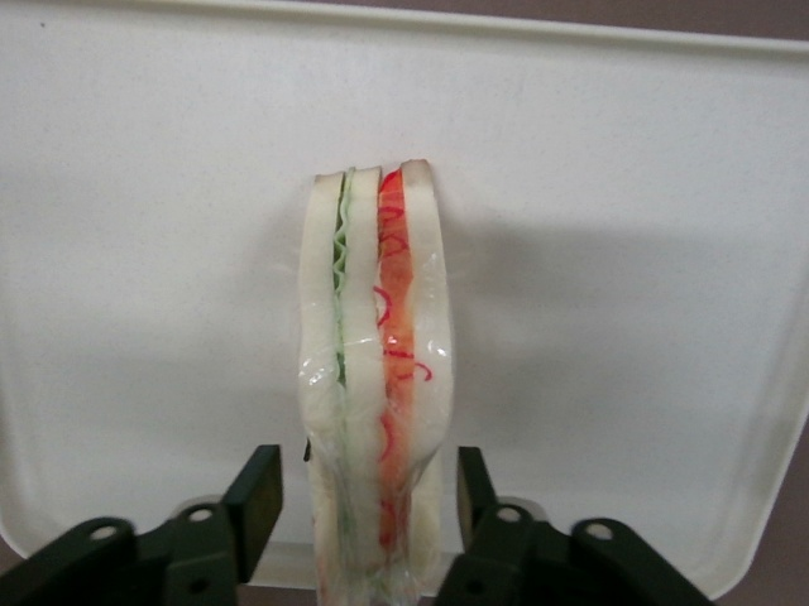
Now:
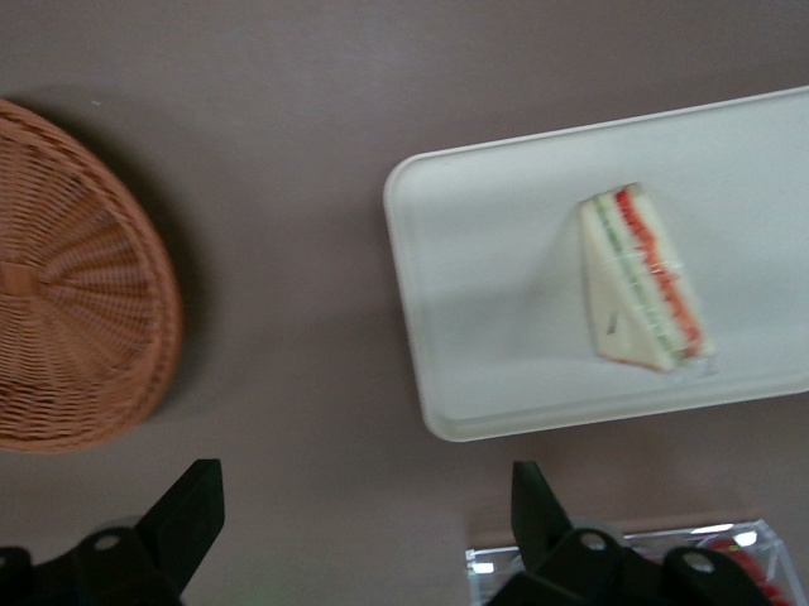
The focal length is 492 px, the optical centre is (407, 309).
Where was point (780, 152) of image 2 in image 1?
[713, 168]
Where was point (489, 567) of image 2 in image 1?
out of view
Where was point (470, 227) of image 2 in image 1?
[110, 186]
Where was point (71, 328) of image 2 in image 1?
out of view
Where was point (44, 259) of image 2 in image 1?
out of view
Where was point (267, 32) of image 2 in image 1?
out of view
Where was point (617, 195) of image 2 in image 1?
[386, 177]
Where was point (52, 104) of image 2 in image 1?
out of view
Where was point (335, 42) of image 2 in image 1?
out of view
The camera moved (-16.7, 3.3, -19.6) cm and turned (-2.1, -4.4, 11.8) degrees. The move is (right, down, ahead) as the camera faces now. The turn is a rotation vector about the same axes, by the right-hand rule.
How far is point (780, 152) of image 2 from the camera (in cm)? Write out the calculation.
Match in image 1: (713, 168)
Lens distortion: small
With the camera's turn undone = (713, 168) rotated by (2.1, 4.4, -11.8) degrees = (732, 73)
Parallax in y = 73 - 152 = -79 px
Pixels from centre = 73 - 309 = -236 px
Depth = (focal length * move down - pixels from centre * move ahead) / parallax = (492 * 3.3 - (-236) * (-19.6)) / (-79) = (1623.6 - 4625.6) / (-79) = -3002 / (-79) = 38.0 cm
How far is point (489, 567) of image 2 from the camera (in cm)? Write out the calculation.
Match in image 1: out of view, so can't triangulate
Depth by eye: about 53.9 cm
